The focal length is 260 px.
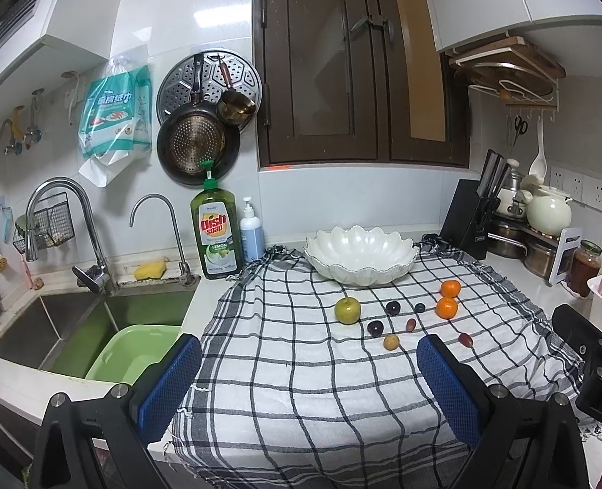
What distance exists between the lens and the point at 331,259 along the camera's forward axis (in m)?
0.689

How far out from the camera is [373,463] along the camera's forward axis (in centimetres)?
23.9

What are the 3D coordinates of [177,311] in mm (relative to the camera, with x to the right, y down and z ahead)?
(-344, 181, 644)

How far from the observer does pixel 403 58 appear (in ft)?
2.152

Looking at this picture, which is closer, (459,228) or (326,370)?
(326,370)

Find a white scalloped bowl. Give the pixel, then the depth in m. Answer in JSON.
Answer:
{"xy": [361, 256], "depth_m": 0.704}

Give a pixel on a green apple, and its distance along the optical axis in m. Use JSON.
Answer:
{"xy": [347, 311], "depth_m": 0.433}

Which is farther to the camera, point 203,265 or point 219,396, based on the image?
point 203,265

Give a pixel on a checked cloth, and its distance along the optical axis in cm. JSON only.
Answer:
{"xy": [312, 380], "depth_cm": 33.1}

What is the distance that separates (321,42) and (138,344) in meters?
1.066

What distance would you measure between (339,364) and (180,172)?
23.03 inches

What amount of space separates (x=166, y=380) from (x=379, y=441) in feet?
0.939

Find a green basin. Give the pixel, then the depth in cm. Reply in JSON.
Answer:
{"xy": [130, 351], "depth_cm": 60.2}

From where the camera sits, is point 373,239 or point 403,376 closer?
point 403,376

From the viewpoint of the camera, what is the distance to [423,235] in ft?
2.599

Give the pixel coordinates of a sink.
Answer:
(58, 334)

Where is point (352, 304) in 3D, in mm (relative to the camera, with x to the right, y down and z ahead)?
(91, 105, 440)

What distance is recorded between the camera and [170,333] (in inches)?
24.74

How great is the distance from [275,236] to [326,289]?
257mm

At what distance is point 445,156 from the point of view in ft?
2.611

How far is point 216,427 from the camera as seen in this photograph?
0.255 meters

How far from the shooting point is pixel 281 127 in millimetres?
707
